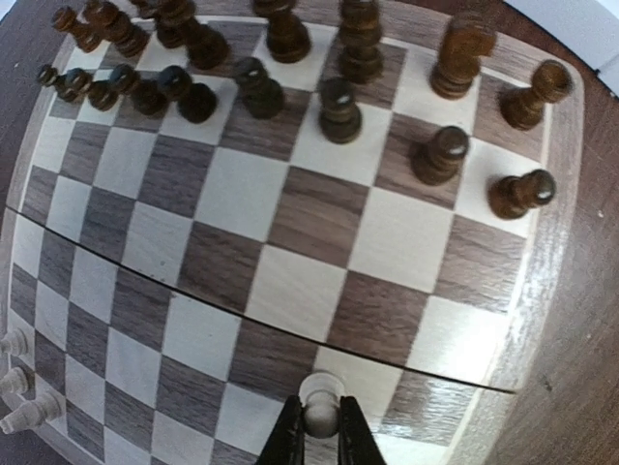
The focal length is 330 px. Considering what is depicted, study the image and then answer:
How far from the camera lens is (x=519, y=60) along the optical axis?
105 millimetres

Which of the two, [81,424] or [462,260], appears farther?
[81,424]

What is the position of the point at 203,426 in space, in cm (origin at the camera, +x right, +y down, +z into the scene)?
(-4.9, 7.8, 11.7)

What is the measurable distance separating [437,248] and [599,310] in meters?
0.11

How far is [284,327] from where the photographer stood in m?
0.11

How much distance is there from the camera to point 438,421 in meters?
0.11

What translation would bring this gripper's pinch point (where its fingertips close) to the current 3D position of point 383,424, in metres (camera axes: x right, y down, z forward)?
(0.023, 0.016, 0.015)

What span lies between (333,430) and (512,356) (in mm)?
73

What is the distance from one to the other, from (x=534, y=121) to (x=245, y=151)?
110 millimetres

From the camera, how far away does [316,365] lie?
0.367 feet

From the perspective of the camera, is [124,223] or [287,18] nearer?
[287,18]

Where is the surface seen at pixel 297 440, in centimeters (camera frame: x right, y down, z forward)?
(-0.5, 4.9, 7.1)

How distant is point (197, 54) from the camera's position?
112 millimetres

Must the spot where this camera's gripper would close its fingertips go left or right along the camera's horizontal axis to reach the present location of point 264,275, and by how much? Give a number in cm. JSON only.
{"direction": "left", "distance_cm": 2.0}

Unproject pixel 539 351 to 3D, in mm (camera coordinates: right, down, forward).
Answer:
(104, 51, 124)

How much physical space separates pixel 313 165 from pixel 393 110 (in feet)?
0.12

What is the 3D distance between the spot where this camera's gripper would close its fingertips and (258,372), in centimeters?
3.2

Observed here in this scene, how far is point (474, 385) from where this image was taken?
0.10m

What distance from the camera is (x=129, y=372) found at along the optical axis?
0.12 meters

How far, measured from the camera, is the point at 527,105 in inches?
3.61

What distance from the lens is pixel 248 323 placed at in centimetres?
11.5

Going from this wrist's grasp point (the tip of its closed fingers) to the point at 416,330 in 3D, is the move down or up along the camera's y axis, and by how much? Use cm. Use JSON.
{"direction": "up", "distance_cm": 2.2}

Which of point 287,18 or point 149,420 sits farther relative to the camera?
point 149,420

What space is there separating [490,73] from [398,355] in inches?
4.53

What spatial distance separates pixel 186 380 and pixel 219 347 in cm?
2.3
